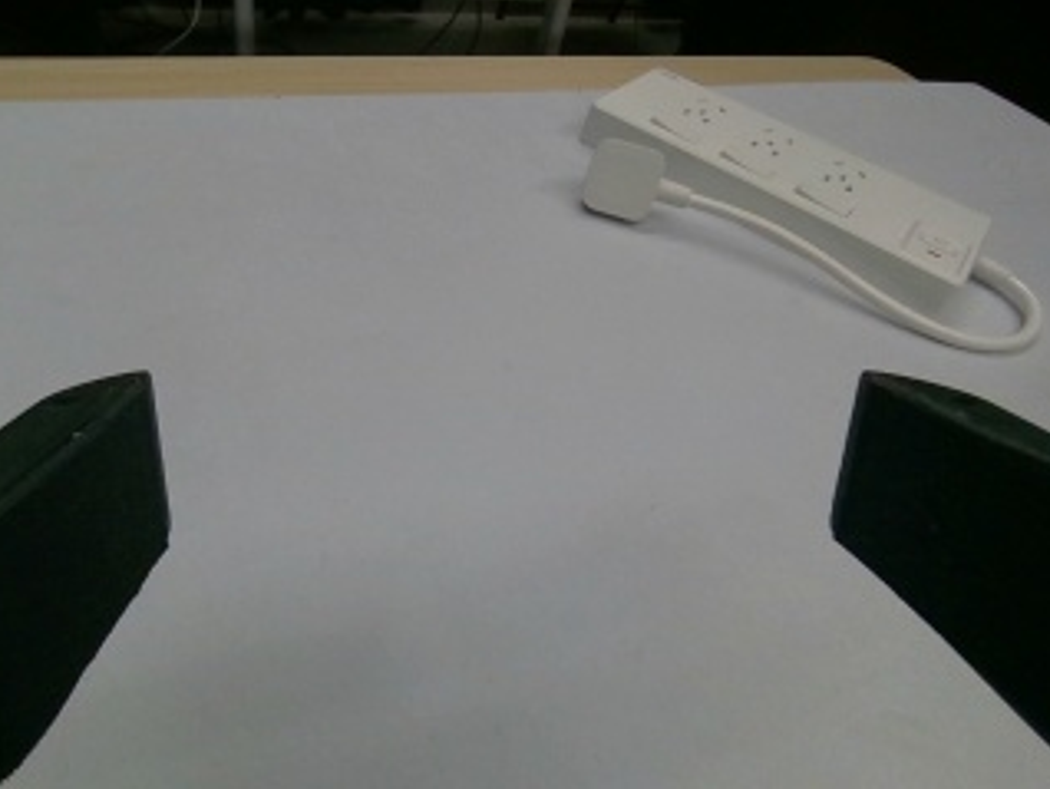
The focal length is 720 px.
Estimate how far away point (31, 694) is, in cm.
6.5
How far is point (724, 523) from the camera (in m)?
0.251
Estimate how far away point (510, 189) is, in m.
0.379
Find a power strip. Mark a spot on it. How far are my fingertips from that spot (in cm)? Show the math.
Where the fingertips would meet: pixel (516, 406), depth ≈ 11.2 cm
Power strip: pixel (747, 160), depth ≈ 39.2 cm
Forward = object depth - fingertip depth = 39.2 - 11.2 = 28.0 cm
Right of the fingertips ≈ 15.2 cm
Down from the fingertips ≈ -13.0 cm
Total distance = √(forward² + right² + down²) = √(28.0² + 15.2² + (-13.0)²) = 34.4 cm
